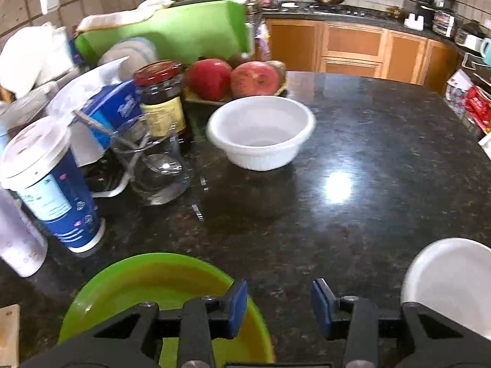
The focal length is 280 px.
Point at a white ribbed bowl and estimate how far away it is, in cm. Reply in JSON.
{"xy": [261, 134], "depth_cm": 37.3}
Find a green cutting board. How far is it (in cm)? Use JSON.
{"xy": [172, 29], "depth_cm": 45.4}
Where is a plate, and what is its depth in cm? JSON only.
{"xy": [460, 287], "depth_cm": 21.3}
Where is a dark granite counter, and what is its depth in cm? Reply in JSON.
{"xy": [389, 156], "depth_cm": 37.4}
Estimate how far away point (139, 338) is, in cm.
7.0
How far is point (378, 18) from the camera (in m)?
1.856
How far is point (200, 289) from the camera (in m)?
0.231
